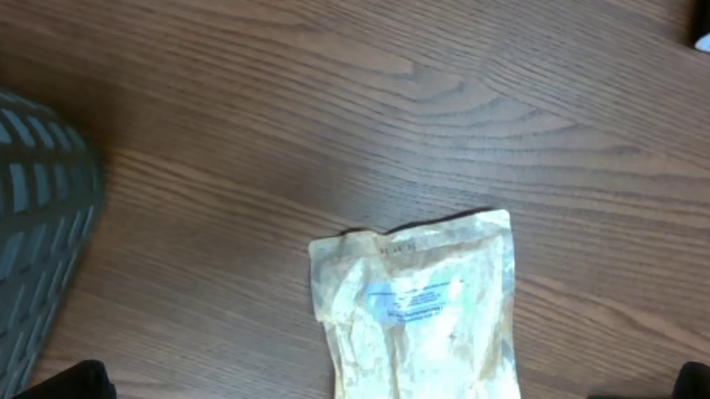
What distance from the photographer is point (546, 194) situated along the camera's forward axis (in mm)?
382

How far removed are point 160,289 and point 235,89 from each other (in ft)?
0.514

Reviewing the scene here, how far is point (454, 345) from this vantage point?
1.183 feet

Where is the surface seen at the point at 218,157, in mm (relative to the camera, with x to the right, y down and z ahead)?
(-98, -30, 367)

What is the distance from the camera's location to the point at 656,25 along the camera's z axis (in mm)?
374

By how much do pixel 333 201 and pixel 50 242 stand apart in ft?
0.591

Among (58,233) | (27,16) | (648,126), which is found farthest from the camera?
(648,126)

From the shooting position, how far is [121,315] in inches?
14.75

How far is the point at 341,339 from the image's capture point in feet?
1.203

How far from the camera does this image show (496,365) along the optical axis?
372 mm

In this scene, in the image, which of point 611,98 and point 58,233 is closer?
point 58,233

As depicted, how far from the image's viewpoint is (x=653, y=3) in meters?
0.372

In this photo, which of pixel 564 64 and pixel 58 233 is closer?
pixel 58 233

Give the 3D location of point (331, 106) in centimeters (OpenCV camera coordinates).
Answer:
(-1.7, -6.7, 36.8)

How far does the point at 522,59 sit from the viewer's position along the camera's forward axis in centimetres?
37.1

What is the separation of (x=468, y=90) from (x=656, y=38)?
0.491 feet

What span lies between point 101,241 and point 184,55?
0.481ft

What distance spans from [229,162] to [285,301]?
0.111 m

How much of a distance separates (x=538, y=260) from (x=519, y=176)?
0.067 m

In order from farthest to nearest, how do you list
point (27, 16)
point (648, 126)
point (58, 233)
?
1. point (648, 126)
2. point (27, 16)
3. point (58, 233)

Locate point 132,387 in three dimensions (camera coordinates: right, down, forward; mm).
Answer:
(-168, 143, 381)

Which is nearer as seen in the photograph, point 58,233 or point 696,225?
point 58,233

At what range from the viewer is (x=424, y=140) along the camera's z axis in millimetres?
373
